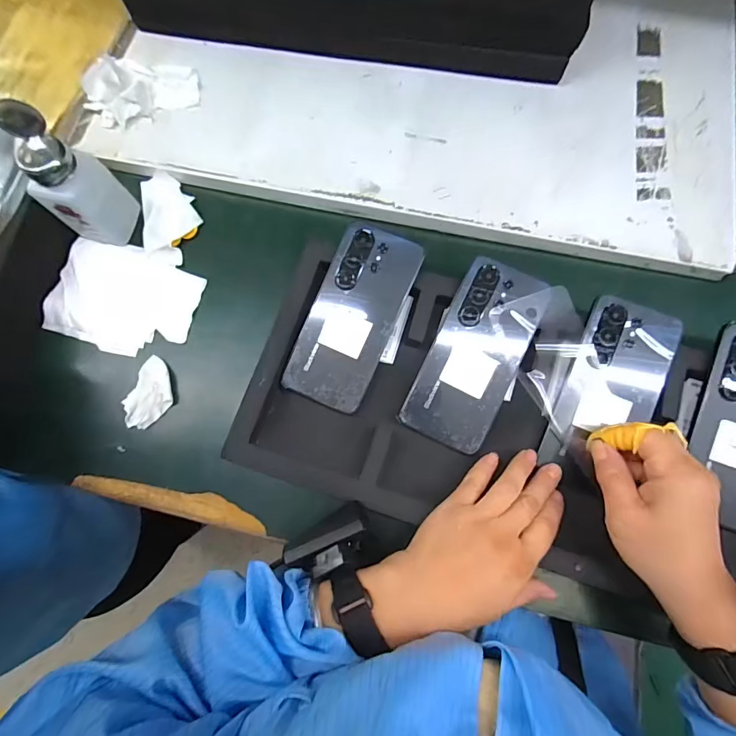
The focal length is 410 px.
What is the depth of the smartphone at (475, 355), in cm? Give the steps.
Edges: (516, 269), (436, 442)
True size across the line of sight ~ 17.0 cm
Apparent size = sqrt((516 - 436)**2 + (442 - 269)**2) = 191 px
Distance = focal length * true size / apparent size = 410 * 17.0 / 191 = 36.5 cm
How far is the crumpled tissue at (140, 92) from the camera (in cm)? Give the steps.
Edges: (82, 92), (200, 92)
True size across the line of sight ~ 12.9 cm
Apparent size = 200 - 82 = 118 px
Distance = focal length * true size / apparent size = 410 * 12.9 / 118 = 44.8 cm
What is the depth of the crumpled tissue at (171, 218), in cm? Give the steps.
Edges: (165, 172), (169, 264)
True size across the line of sight ~ 9.8 cm
Apparent size = sqrt((169 - 165)**2 + (264 - 172)**2) = 92 px
Distance = focal length * true size / apparent size = 410 * 9.8 / 92 = 43.7 cm
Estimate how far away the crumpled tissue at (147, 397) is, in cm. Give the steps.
Edges: (164, 361), (127, 428)
True size across the line of sight ~ 7.2 cm
Apparent size = sqrt((164 - 127)**2 + (428 - 361)**2) = 77 px
Distance = focal length * true size / apparent size = 410 * 7.2 / 77 = 38.3 cm
